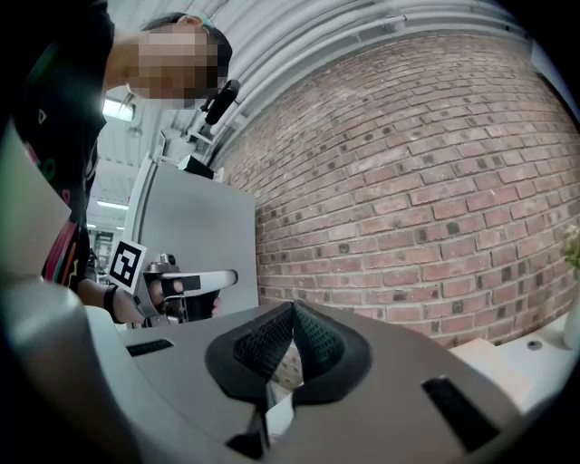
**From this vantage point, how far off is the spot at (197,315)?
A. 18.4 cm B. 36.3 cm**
A

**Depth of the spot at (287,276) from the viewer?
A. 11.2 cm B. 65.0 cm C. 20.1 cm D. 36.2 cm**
B

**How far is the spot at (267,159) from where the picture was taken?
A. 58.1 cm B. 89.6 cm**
B

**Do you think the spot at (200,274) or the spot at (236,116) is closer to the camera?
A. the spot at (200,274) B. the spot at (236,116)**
A

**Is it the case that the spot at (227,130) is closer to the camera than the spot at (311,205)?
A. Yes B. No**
B

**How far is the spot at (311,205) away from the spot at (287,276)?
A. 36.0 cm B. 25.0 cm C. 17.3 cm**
A

